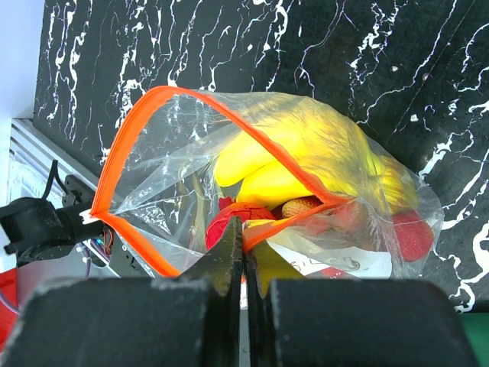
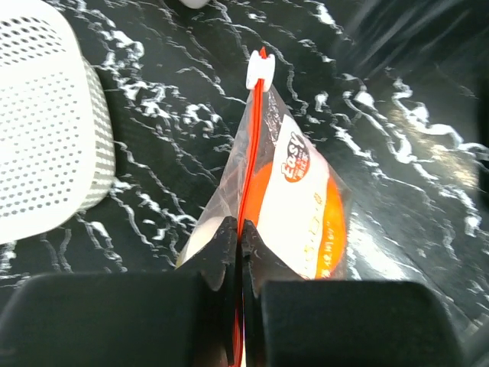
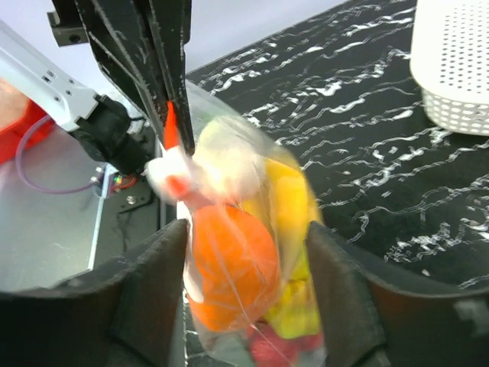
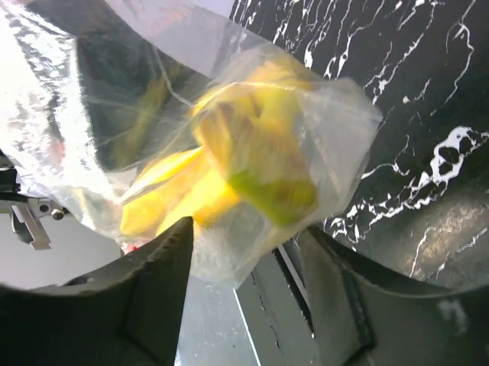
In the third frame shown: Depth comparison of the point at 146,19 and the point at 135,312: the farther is the point at 146,19.
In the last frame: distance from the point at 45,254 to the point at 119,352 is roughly 215 centimetres
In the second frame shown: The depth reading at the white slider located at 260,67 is 13 centimetres.
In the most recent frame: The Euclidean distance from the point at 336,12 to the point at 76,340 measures 38 centimetres.
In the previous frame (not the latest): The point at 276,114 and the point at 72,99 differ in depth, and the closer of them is the point at 72,99.
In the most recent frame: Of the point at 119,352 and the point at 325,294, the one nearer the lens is the point at 119,352.
